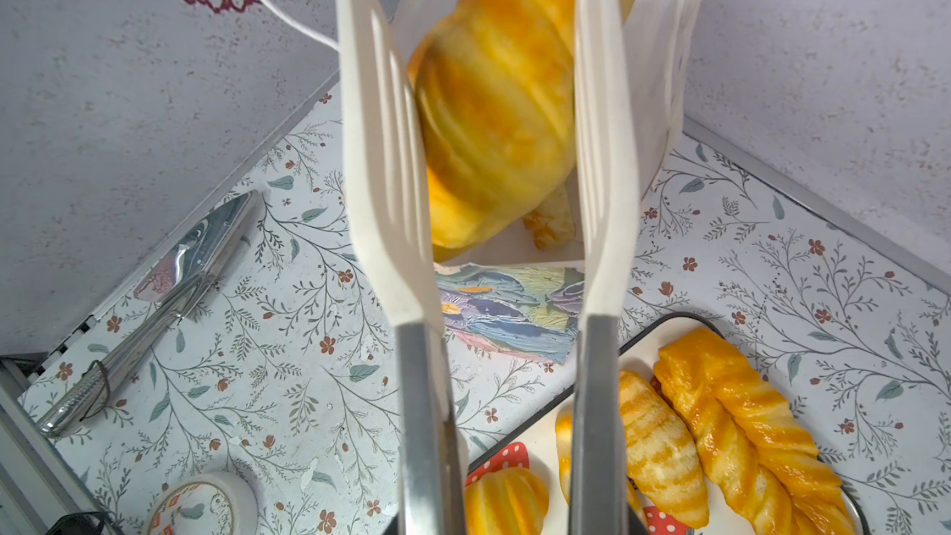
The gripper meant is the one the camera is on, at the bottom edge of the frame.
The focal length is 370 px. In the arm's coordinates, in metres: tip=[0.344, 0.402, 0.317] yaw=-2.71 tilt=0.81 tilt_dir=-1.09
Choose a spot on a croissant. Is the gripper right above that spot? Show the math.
Croissant: at (495, 108)
Going straight down, the gripper lands at: (531, 459)
Offset right in the image ≈ -0.005 m
Offset up in the image ≈ 0.094 m
Image right, in the arm's axes = (cos(yaw), sin(yaw)) = (cos(-2.71), sin(-2.71)) = (-0.908, -0.418)
Image up, in the arm's axes = (-sin(yaw), cos(yaw)) = (0.418, -0.908)
Move = offset right × image right + offset up × image up = -0.005 × (-0.908, -0.418) + 0.094 × (0.418, -0.908) = (0.044, -0.083) m
New position = tip + move = (0.344, 0.402) + (0.044, -0.083) = (0.388, 0.319) m
Distance to move = √(0.044² + (-0.083)²) = 0.094 m
Lined up (within 0.02 m)? 0.094 ≥ 0.02, so no
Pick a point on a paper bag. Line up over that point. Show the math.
Paper bag: at (507, 308)
Going straight down, the gripper lands at: (531, 459)
Offset right in the image ≈ -0.011 m
Offset up in the image ≈ 0.086 m
Image right, in the arm's axes = (cos(yaw), sin(yaw)) = (cos(-2.71), sin(-2.71)) = (-0.908, -0.418)
Image up, in the arm's axes = (-sin(yaw), cos(yaw)) = (0.418, -0.908)
Move = offset right × image right + offset up × image up = -0.011 × (-0.908, -0.418) + 0.086 × (0.418, -0.908) = (0.046, -0.073) m
New position = tip + move = (0.344, 0.402) + (0.046, -0.073) = (0.390, 0.329) m
Distance to move = √(0.046² + (-0.073)²) = 0.086 m
Lined up before moving (within 0.02 m)? 0.086 ≥ 0.02, so no
